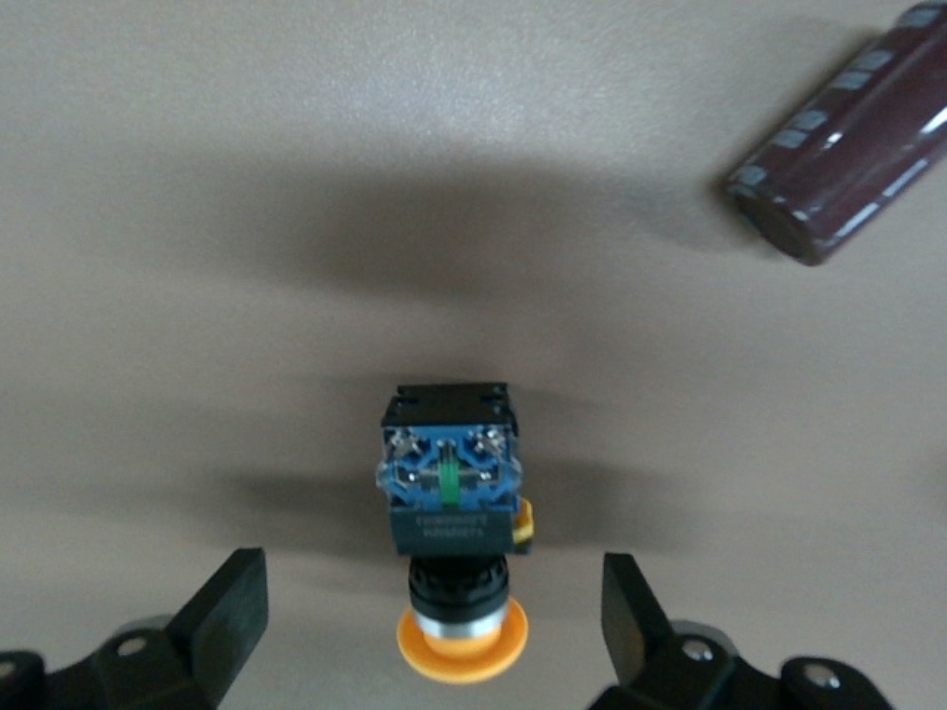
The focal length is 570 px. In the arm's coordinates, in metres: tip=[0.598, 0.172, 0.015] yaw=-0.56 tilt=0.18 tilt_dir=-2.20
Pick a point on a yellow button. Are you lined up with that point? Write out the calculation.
Yellow button: pixel (449, 539)
Spot straight below the gripper: (439, 565)
Gap right in the picture ~ 0.003 m
Gap up in the picture ~ 0.015 m
Picture right, in the arm's axes = (cos(yaw), sin(yaw)) = (cos(-0.56), sin(-0.56)) = (0.847, -0.531)
Picture up, in the arm's axes = (-sin(yaw), cos(yaw)) = (0.531, 0.847)
Move = gap right * picture right + gap up * picture up = 0.003 * (0.847, -0.531) + 0.015 * (0.531, 0.847) = (0.011, 0.011) m
New position = tip + move = (0.598, 0.172) + (0.011, 0.011) = (0.609, 0.183) m
Distance to move = sqrt(0.011**2 + 0.011**2) = 0.016 m
Lined up (within 0.02 m)? 0.016 < 0.02, so yes
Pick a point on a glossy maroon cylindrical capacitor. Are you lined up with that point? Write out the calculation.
Glossy maroon cylindrical capacitor: pixel (844, 156)
Spot straight below the gripper: (439, 565)
Gap right in the picture ~ 0.090 m
Gap up in the picture ~ 0.110 m
Picture right, in the arm's axes = (cos(yaw), sin(yaw)) = (cos(-0.56), sin(-0.56)) = (0.847, -0.531)
Picture up, in the arm's axes = (-sin(yaw), cos(yaw)) = (0.531, 0.847)
Move = gap right * picture right + gap up * picture up = 0.090 * (0.847, -0.531) + 0.110 * (0.531, 0.847) = (0.135, 0.045) m
New position = tip + move = (0.598, 0.172) + (0.135, 0.045) = (0.733, 0.217) m
Distance to move = sqrt(0.135**2 + 0.045**2) = 0.142 m
Lined up (within 0.02 m)? 0.142 >= 0.02, so no
